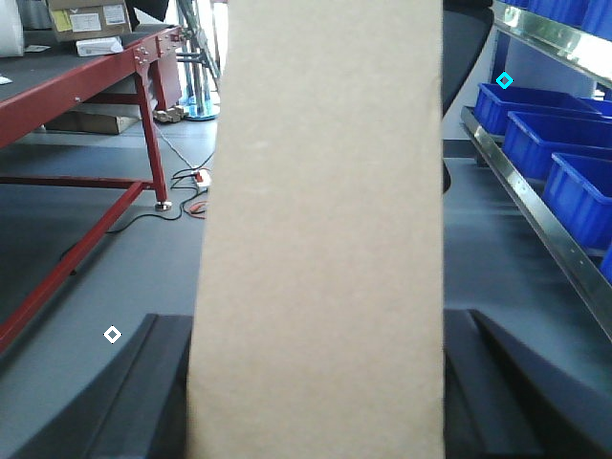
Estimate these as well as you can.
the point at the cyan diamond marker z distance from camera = 2553 millimeters.
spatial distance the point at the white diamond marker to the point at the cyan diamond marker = 2258 millimeters.
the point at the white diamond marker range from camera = 1652 millimeters.
